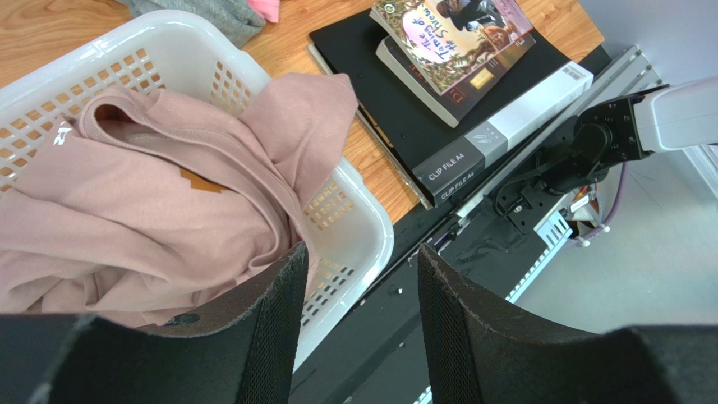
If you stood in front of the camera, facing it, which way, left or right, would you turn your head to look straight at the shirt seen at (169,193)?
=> right
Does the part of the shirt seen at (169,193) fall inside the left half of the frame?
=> yes
